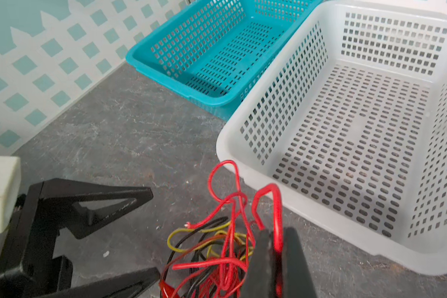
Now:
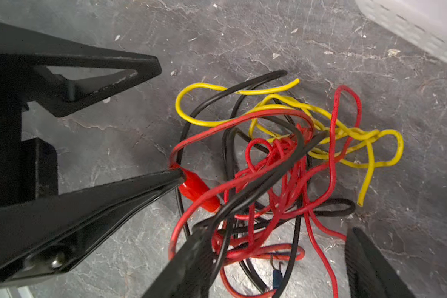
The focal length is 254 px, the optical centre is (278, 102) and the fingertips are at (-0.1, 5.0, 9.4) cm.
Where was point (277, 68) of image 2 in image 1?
[223, 215]
